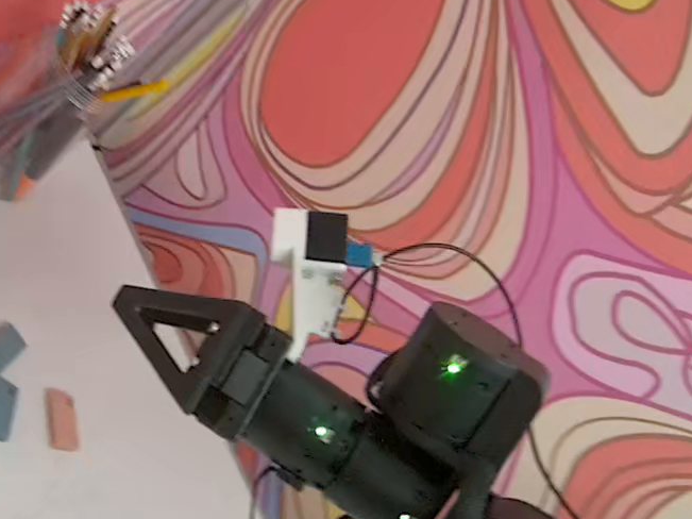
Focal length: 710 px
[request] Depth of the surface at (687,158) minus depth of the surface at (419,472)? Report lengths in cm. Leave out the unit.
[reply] 28.9
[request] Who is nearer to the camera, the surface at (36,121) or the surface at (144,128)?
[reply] surface at (36,121)
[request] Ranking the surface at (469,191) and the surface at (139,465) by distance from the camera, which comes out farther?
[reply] surface at (469,191)
